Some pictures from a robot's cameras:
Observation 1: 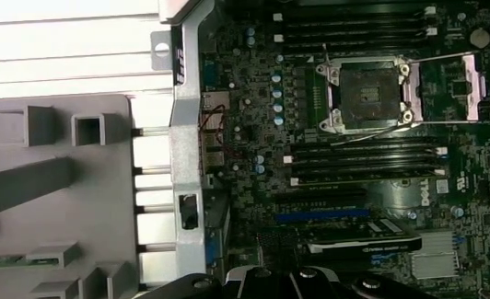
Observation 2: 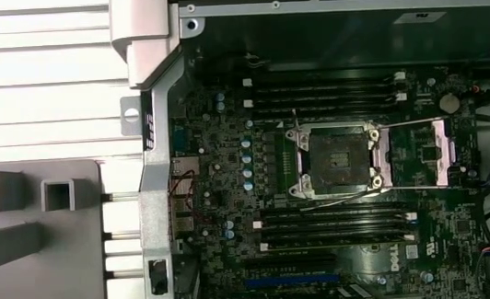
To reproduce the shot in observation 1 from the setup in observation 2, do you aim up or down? down
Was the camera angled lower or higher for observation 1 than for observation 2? lower
